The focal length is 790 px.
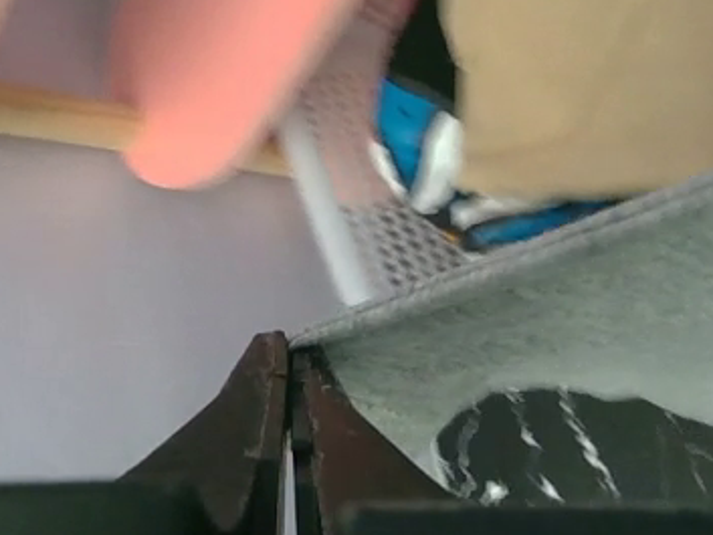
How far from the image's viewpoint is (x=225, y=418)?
0.10m

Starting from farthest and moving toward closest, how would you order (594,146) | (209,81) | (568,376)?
(209,81)
(594,146)
(568,376)

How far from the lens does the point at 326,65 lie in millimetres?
503

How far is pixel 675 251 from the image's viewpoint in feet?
0.42

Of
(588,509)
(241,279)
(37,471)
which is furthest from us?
(241,279)

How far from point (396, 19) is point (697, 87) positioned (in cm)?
19.1

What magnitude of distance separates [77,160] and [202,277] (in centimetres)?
11.4

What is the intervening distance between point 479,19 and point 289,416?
0.35 metres

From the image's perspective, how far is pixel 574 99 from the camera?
0.39 m

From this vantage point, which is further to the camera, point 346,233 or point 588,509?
point 346,233

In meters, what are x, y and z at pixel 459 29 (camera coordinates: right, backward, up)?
(0.054, -0.414, 0.125)

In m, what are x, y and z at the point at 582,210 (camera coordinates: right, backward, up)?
(0.109, -0.390, 0.028)

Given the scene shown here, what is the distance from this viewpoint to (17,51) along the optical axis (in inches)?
18.57

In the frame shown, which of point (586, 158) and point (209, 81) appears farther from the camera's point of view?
point (209, 81)

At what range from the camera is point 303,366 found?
120mm

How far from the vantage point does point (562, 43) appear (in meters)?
0.39

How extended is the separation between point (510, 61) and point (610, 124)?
0.07m

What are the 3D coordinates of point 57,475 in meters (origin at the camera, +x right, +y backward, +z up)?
(-0.163, -0.421, -0.113)

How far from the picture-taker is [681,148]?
35.1 cm

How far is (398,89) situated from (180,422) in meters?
0.24

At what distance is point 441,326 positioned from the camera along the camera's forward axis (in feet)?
0.48

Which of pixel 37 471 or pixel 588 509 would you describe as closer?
pixel 588 509

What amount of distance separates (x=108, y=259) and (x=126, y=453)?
0.12 meters
